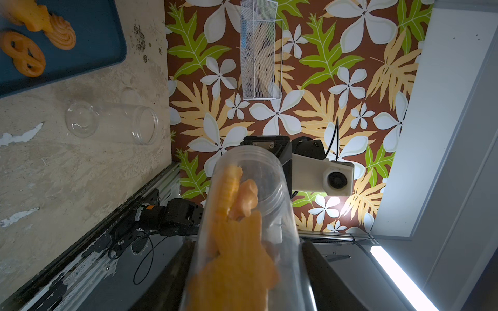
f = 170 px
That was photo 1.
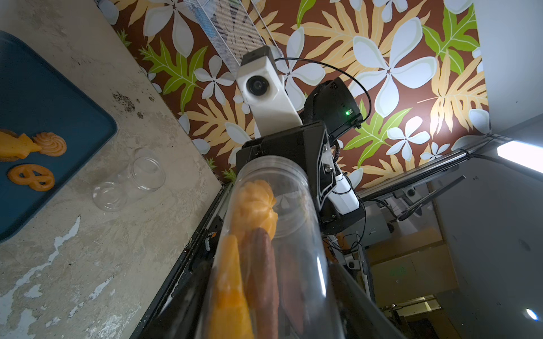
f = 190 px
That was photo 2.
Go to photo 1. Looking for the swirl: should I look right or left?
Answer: left
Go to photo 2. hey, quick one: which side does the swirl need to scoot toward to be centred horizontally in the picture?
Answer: right
